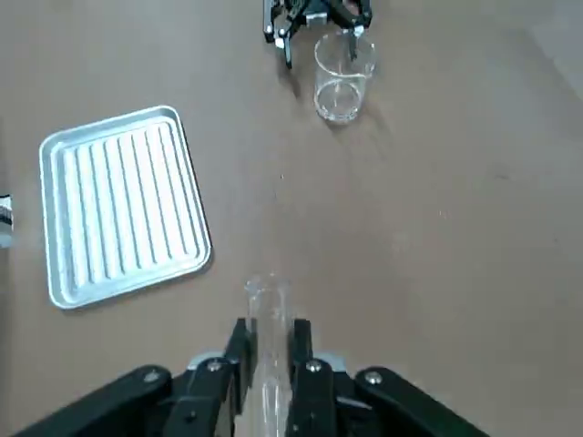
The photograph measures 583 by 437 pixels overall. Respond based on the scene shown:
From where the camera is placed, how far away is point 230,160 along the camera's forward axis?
493 mm

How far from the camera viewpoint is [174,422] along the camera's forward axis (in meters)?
0.08

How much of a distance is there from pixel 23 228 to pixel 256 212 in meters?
0.30

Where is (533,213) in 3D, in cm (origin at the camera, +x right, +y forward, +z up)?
(31.6, 46.2, 1.3)

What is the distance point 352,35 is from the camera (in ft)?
1.58

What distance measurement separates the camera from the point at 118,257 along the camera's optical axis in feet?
1.44

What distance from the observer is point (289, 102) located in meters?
0.53

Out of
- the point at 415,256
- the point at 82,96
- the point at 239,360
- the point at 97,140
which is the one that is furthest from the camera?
the point at 82,96

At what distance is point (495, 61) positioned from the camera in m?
0.56

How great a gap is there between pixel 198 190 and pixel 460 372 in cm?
38.8

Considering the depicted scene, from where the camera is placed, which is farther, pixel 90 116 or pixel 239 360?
pixel 90 116

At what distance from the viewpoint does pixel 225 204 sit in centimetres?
46.9

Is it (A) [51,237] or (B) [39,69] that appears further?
(B) [39,69]

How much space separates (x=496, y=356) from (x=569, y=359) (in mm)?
83

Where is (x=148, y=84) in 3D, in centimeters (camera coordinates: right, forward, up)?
(-22.4, 54.2, 21.5)

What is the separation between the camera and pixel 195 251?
44.0 cm

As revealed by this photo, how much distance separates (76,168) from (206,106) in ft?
0.66
